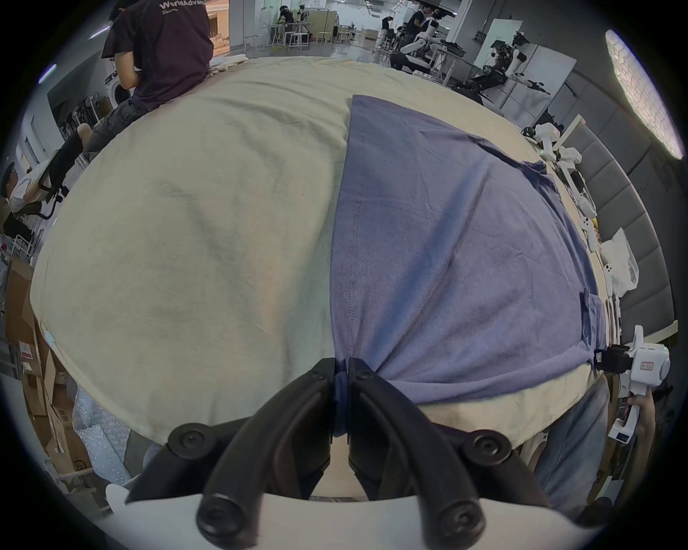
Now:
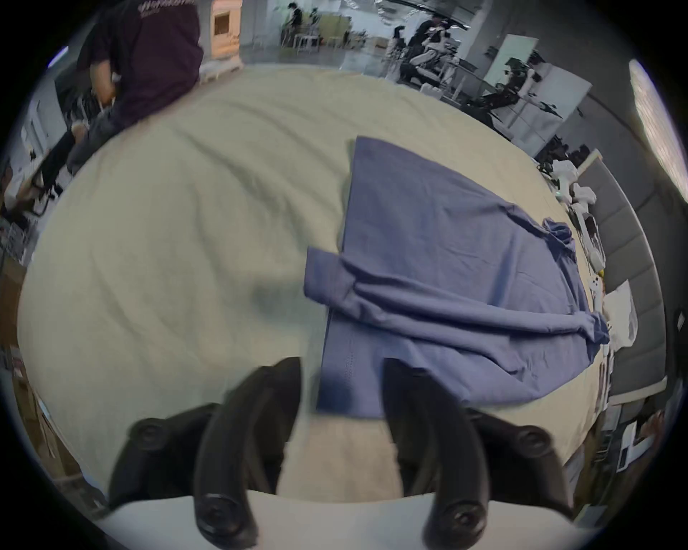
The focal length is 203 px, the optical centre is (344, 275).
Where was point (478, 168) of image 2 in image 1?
[453, 118]
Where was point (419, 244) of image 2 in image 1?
[401, 144]
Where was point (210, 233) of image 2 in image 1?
[256, 137]
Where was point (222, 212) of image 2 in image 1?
[264, 128]
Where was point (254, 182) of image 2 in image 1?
[285, 115]
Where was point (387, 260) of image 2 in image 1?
[380, 148]
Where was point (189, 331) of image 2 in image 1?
[241, 180]
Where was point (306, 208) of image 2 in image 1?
[323, 125]
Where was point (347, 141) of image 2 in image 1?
[345, 99]
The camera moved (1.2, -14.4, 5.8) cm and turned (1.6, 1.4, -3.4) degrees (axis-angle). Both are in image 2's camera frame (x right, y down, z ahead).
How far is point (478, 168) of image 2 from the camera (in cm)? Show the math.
Same point in image 1: (453, 118)
Lens distortion: too large to triangulate
Estimated depth ≈ 31.3 cm
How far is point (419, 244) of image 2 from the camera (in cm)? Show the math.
Same point in image 1: (401, 144)
Lens distortion: too large to triangulate
Estimated depth ≈ 19.4 cm
